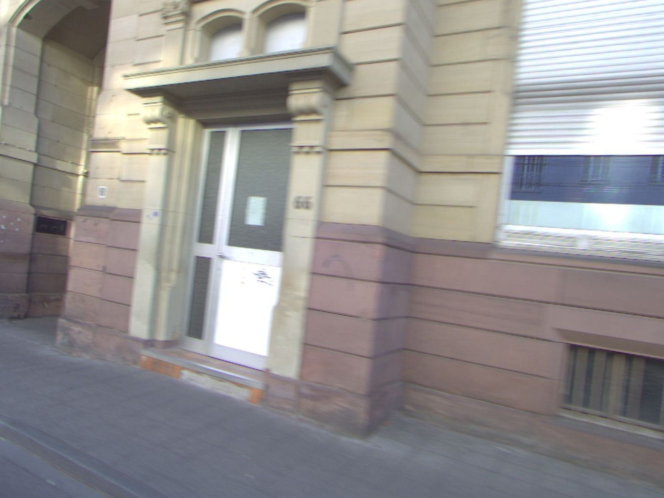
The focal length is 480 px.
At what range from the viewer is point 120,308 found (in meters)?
5.62

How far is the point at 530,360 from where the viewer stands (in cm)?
450

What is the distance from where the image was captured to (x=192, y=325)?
5657mm

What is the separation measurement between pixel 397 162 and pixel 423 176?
2.36 ft

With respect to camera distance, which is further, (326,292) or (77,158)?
(77,158)

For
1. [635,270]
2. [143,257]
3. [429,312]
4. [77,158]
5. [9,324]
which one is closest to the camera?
[635,270]

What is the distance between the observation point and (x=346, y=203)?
449 cm

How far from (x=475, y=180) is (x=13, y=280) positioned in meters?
7.23

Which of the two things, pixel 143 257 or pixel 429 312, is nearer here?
pixel 429 312

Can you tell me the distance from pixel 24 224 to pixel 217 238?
14.3ft

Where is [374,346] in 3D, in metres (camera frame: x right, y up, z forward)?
(0.36, -0.82, 4.24)

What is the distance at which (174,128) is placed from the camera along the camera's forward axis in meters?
5.47

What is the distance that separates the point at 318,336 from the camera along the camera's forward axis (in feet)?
14.5

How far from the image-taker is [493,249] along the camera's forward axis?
4.79 meters

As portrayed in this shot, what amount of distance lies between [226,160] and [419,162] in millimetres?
2135

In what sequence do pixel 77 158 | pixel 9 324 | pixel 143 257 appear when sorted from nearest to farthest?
1. pixel 143 257
2. pixel 9 324
3. pixel 77 158

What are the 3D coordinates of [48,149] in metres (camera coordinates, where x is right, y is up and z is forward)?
(-4.95, 1.66, 8.10)

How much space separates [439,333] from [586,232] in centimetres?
159

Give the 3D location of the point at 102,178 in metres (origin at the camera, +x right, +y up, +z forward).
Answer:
(-2.97, 0.88, 6.05)

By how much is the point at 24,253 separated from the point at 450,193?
6.89m

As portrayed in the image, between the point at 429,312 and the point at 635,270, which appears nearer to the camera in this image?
the point at 635,270

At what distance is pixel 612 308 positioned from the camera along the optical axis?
4.26 meters

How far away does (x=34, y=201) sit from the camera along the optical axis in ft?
26.0
